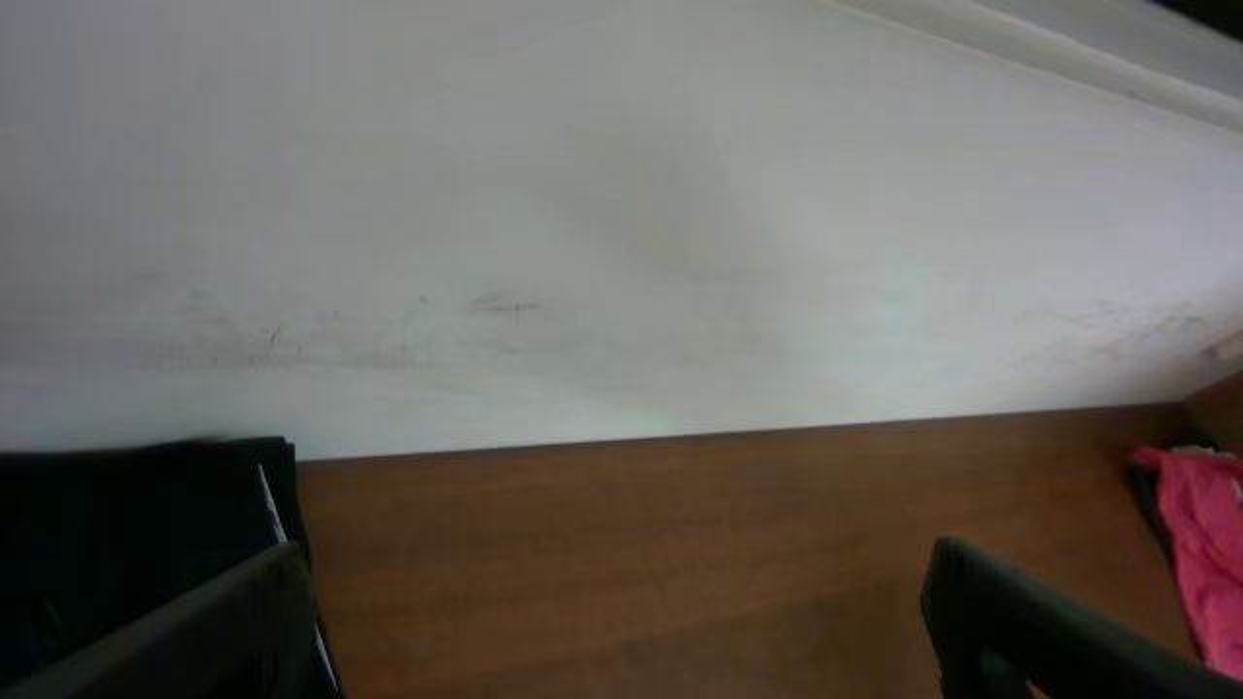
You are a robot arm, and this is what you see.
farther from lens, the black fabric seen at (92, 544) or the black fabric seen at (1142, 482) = the black fabric seen at (1142, 482)
